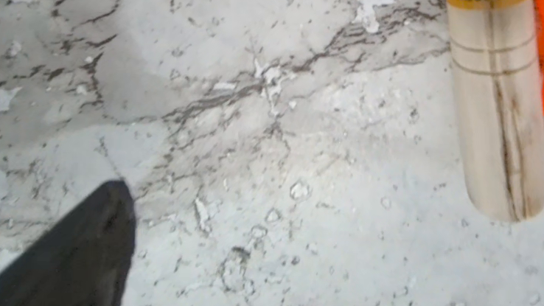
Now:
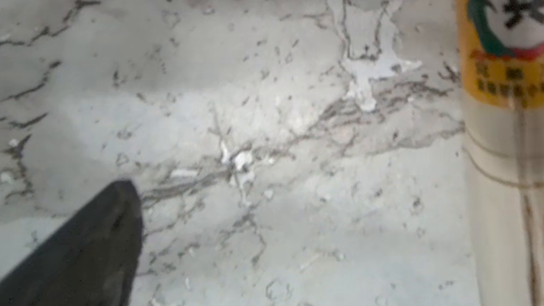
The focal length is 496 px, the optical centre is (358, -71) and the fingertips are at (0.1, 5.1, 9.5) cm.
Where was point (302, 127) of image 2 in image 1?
[319, 46]
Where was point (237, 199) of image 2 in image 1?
[267, 109]
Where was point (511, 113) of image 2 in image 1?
[483, 13]
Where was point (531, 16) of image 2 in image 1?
out of view
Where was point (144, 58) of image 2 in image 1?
out of view
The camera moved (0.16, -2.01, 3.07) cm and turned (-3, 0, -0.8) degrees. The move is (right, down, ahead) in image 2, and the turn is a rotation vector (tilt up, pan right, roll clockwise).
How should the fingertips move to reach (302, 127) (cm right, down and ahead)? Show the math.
Match in image 1: (319, 46)
Lens distortion: small
With the camera's turn undone = (319, 46) rotated by (3, 0, 0.8) degrees = (318, 18)
Parallax in y = 18 − 127 = -109 px
Pixels from centre = 18 − (-71) = 89 px
Depth = (focal length × move down − pixels from centre × move ahead) ÷ parallax = (496 × (-2.01) − 89 × 3.07) ÷ (-109) = (-996.96 − 273.23) ÷ (-109) = -1270.19 ÷ (-109) = 11.7 cm
Right of the camera ≈ -1.3 cm
Down from the camera ≈ 4.3 cm
Offset = (right, down, depth) − fingertips = (-1.3, 4.3, 11.7) − (0.1, 5.1, 9.5) = (-1.4, -0.8, 2.2) cm
Between the fingers? no
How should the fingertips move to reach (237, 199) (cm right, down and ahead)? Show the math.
Match in image 1: (267, 109)
Lens distortion: small
With the camera's turn undone = (267, 109) rotated by (3, 0, 0.8) degrees = (266, 79)
Parallax in y = 79 − 199 = -120 px
Pixels from centre = 79 − (-71) = 150 px
Depth = (focal length × move down − pixels from centre × move ahead) ÷ parallax = (496 × (-2.01) − 150 × 3.07) ÷ (-120) = (-996.96 − 460.5) ÷ (-120) = -1457.46 ÷ (-120) = 12.1 cm
Right of the camera ≈ -3.0 cm
Down from the camera ≈ 6.1 cm
Offset = (right, down, depth) − fingertips = (-3.0, 6.1, 12.1) − (0.1, 5.1, 9.5) = (-3.1, 1.0, 2.6) cm
Between the fingers? no
